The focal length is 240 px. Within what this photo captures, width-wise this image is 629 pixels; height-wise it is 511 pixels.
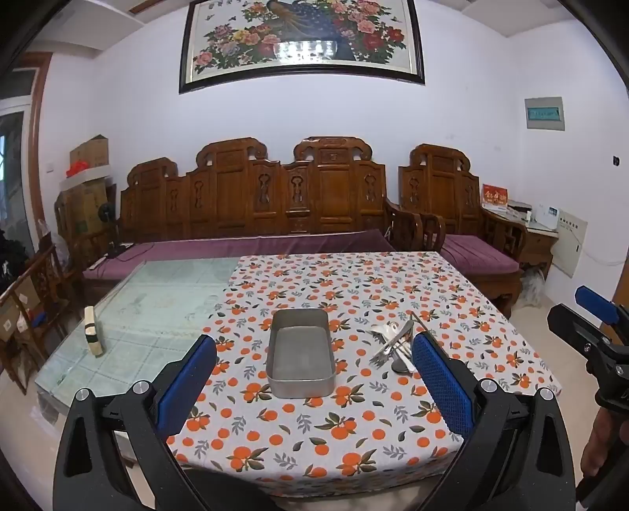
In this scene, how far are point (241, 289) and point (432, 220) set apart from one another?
95.4 centimetres

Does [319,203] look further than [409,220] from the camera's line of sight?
Yes

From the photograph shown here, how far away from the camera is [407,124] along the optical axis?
1.41m

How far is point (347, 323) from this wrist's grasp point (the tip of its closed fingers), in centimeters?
47.2

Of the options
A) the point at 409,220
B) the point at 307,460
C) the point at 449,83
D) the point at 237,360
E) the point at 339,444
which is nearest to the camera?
the point at 307,460

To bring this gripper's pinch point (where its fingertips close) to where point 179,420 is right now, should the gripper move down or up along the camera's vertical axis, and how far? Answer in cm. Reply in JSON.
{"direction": "down", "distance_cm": 2.3}

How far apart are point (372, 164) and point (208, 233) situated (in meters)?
1.23

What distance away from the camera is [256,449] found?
290mm

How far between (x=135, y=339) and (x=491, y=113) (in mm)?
2575

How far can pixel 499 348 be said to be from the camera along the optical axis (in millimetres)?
443

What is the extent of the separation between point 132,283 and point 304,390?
82.8cm

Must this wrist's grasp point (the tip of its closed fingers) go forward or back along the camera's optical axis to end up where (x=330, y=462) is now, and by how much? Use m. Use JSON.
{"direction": "forward", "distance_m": 0.142}

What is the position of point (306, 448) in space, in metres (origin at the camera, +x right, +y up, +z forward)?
(-0.012, -0.279, 0.297)

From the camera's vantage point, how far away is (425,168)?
149.0 centimetres

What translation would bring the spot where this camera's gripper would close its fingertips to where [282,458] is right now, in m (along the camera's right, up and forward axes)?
(-0.047, -0.252, 0.148)

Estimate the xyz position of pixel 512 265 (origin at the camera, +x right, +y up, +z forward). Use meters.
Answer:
(1.153, 0.011, 1.053)

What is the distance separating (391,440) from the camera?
0.978 feet

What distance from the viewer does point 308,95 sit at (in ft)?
4.39

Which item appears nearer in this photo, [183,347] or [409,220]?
[183,347]

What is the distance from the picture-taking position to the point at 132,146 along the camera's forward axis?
4.589 ft

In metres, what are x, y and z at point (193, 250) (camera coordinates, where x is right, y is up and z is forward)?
(-0.745, 0.102, 1.359)

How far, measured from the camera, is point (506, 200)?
146.5 centimetres

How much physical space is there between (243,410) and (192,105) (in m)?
1.90

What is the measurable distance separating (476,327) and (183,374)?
2.191 feet

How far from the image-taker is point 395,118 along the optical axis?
1.39 meters

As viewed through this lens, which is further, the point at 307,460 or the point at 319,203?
the point at 319,203

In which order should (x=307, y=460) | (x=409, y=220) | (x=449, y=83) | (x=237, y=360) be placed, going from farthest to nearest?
1. (x=449, y=83)
2. (x=409, y=220)
3. (x=237, y=360)
4. (x=307, y=460)
